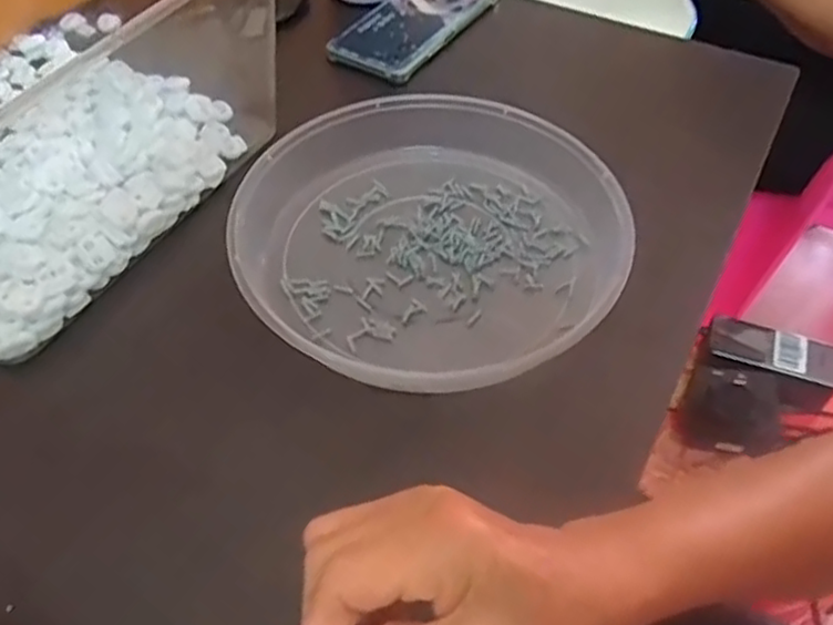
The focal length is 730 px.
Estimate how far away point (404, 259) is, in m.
0.430
